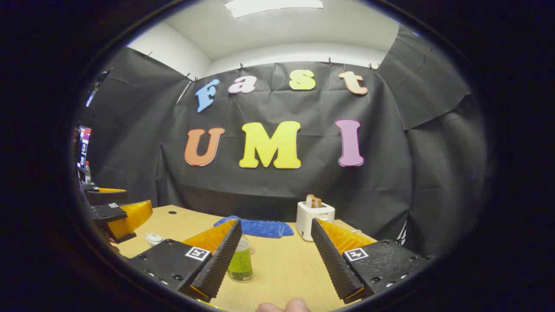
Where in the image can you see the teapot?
(154, 237)

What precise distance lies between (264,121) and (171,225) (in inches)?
34.20

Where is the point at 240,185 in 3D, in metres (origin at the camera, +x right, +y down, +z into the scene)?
(-0.215, 0.166, 0.757)

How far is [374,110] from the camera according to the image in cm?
69.3

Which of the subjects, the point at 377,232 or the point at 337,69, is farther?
the point at 337,69

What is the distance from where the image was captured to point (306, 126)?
2.581ft

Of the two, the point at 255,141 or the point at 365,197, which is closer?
the point at 365,197

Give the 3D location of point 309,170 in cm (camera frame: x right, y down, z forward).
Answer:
(16.4, 6.3, 72.0)

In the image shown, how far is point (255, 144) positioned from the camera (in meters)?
0.815

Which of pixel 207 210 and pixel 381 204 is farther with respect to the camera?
pixel 207 210

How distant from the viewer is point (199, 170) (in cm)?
81.4

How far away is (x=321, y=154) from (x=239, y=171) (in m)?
0.476

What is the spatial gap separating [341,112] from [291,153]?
1.413 ft

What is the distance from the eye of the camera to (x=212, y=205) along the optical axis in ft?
2.495

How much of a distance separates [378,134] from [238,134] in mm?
878

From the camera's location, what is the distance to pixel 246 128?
2.812 feet

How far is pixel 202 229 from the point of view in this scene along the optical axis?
49.4 centimetres

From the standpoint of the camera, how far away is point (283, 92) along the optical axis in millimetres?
902
